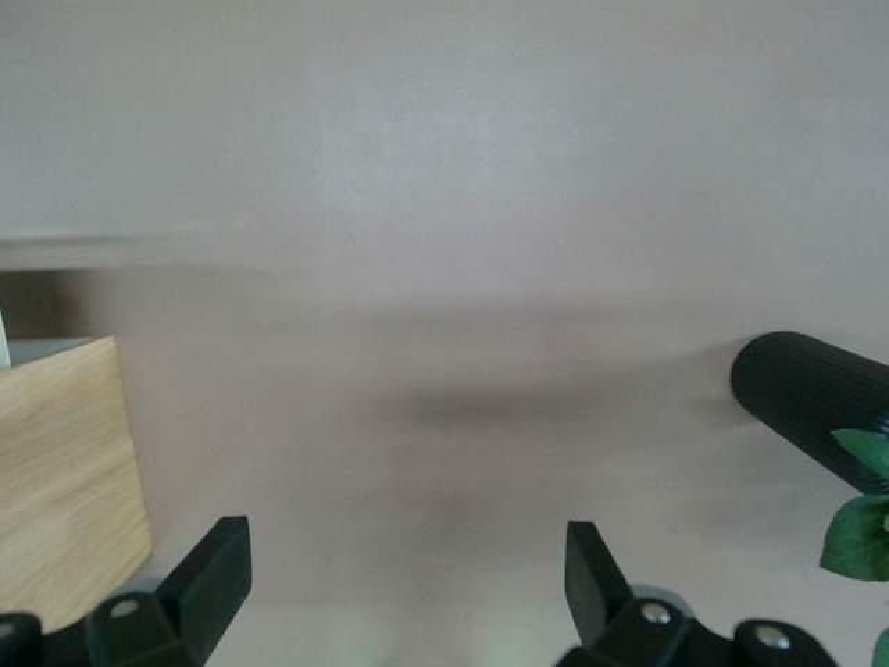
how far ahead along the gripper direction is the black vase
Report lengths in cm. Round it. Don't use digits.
Twenty-five centimetres.

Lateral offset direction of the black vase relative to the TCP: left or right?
Right.

